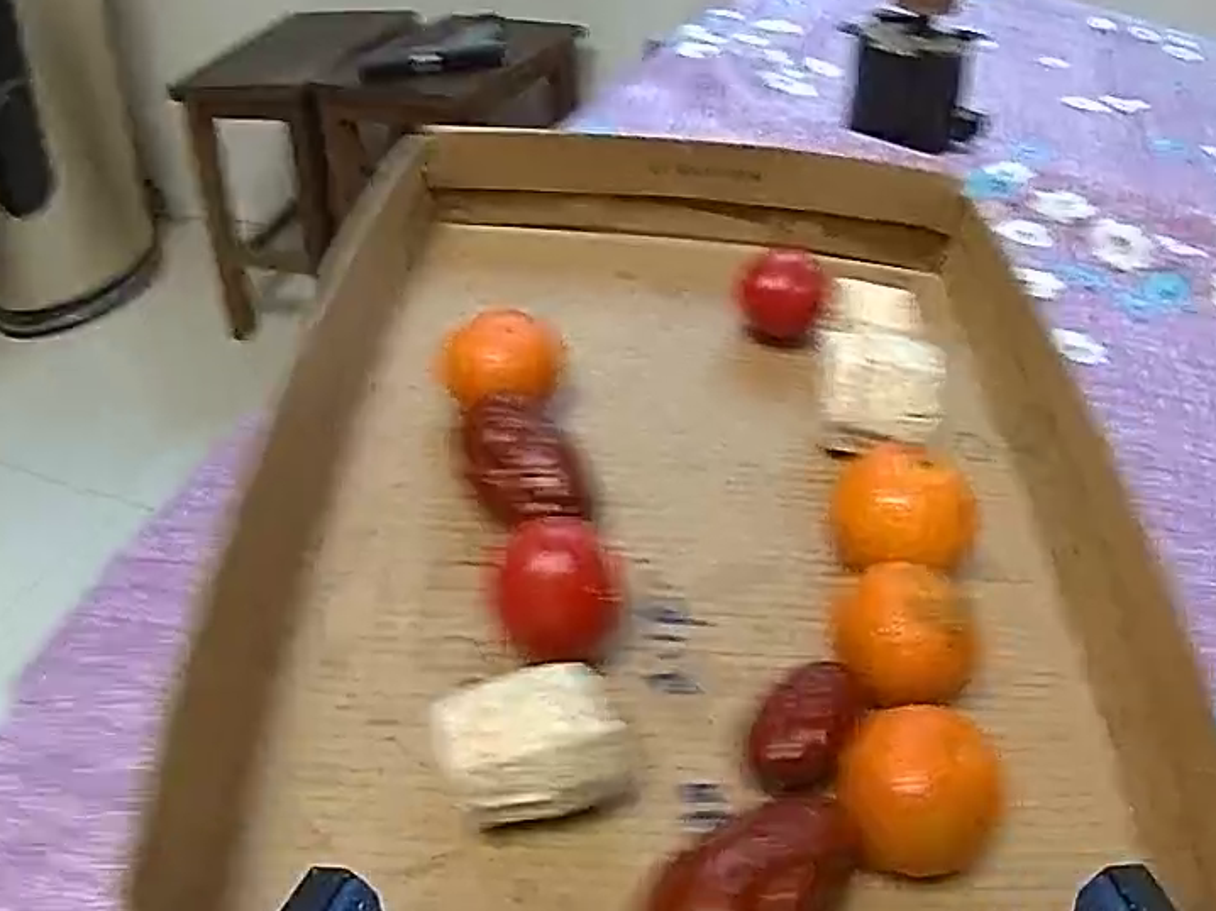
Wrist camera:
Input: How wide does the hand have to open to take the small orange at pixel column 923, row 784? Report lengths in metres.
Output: 0.032 metres
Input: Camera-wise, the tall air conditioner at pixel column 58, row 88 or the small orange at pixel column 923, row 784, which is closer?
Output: the small orange
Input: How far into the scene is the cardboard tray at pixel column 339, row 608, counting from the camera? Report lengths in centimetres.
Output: 23.4 centimetres
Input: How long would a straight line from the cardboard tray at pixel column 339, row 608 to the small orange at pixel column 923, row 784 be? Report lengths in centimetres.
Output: 13.8 centimetres
